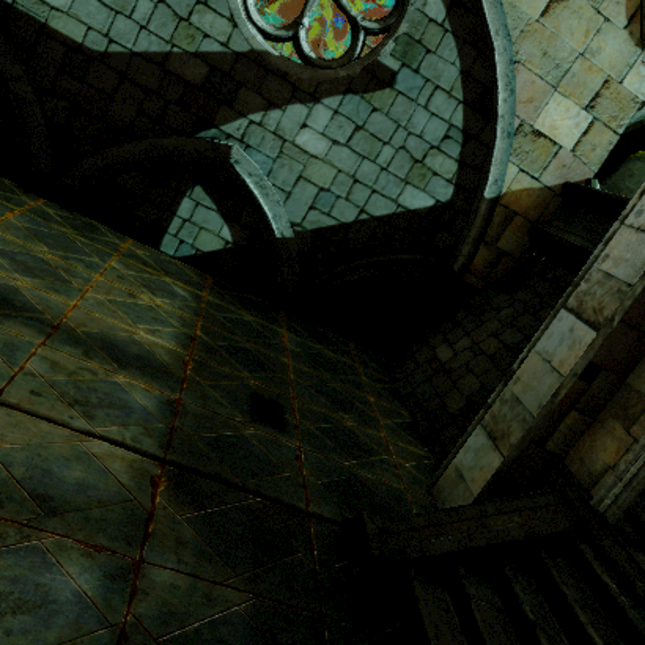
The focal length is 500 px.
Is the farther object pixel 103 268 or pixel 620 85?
pixel 620 85

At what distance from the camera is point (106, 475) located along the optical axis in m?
4.04

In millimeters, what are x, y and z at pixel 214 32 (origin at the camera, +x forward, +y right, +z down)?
(7106, -1646, -4429)

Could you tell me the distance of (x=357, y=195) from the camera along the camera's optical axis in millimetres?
8482

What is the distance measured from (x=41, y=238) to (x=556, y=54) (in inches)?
330

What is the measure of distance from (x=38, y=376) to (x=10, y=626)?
212 cm

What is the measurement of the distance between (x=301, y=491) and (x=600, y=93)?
8040 mm

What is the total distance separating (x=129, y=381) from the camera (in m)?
5.13

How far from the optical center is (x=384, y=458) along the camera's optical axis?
6.56m

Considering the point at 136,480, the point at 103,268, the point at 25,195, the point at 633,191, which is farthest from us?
the point at 633,191

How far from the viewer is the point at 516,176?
8635 mm

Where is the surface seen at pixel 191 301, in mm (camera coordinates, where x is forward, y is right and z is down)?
(7401, -1931, -358)

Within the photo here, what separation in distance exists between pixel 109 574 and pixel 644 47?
10.2 metres

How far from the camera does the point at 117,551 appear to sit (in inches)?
142

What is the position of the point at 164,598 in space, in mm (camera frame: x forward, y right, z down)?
(3514, -1018, 1734)

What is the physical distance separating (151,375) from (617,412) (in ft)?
15.6

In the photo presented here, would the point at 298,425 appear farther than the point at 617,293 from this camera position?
Yes

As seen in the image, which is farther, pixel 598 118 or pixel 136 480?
pixel 598 118

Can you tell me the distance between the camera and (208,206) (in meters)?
8.12

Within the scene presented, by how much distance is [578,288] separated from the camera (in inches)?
219

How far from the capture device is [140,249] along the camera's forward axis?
8.02m

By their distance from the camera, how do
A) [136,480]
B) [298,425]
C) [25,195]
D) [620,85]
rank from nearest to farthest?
[136,480]
[298,425]
[25,195]
[620,85]

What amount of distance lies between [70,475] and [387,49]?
7.18 metres
